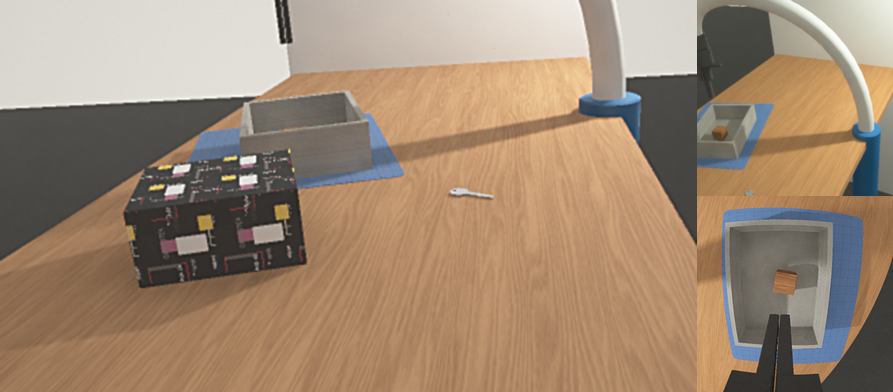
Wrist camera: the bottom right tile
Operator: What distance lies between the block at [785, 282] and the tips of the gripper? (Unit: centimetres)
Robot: 12.0cm.
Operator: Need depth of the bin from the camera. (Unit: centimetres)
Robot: 26.5cm.
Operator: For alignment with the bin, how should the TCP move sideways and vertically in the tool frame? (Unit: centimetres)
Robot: Left: 4.6cm and up: 1.5cm.
